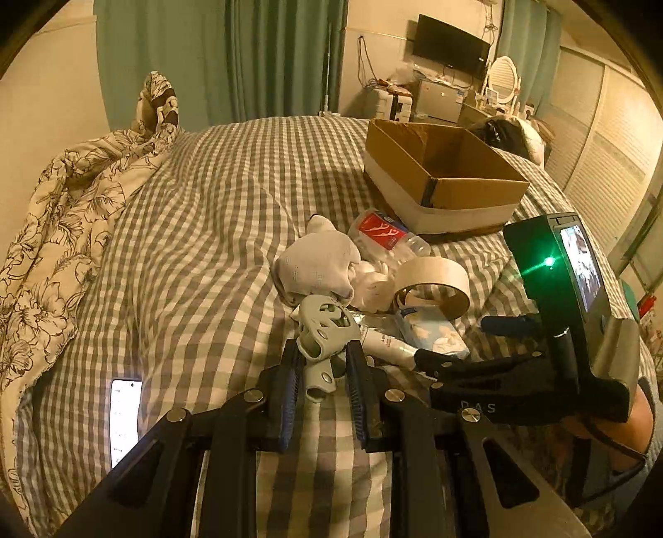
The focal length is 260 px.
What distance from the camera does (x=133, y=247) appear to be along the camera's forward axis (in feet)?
0.98

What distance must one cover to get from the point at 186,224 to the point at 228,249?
0.315ft

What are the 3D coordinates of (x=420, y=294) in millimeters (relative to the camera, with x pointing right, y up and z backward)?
(107, -16, -268)

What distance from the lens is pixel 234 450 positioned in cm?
5.3

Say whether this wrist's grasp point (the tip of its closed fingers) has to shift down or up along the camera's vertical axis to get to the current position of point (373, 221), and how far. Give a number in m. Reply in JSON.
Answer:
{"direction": "up", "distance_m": 0.103}

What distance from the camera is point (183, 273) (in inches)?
9.38

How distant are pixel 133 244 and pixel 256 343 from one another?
279 mm

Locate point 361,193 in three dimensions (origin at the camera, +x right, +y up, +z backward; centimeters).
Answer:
(6.0, 13.8, -38.9)

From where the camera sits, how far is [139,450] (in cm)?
4.5

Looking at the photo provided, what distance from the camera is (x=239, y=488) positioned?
4.1 cm

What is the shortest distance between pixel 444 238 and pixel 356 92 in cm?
219.0

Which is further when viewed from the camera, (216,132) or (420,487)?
(216,132)

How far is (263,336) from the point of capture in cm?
19.2

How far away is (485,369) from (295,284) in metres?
0.17

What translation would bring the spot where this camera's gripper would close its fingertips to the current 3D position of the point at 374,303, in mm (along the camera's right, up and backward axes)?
(50, 11, -120)

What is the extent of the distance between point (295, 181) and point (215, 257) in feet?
0.65

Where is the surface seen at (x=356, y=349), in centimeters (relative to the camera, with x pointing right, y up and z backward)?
(1.4, -3.0, -10.8)

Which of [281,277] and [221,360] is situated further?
[281,277]

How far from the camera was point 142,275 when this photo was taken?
0.812 feet

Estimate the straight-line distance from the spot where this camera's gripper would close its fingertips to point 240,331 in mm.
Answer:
83

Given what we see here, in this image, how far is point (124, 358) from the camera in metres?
0.22

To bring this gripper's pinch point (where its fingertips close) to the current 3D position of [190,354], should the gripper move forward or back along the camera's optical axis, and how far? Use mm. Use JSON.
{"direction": "forward", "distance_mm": 30}

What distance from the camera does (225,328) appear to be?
18.2 centimetres

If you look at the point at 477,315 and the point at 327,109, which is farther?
the point at 327,109

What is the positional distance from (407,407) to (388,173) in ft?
1.09

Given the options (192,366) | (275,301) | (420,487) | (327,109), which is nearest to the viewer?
(420,487)

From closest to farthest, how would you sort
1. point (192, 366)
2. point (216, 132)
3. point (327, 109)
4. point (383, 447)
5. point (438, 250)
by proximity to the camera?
1. point (383, 447)
2. point (192, 366)
3. point (438, 250)
4. point (216, 132)
5. point (327, 109)
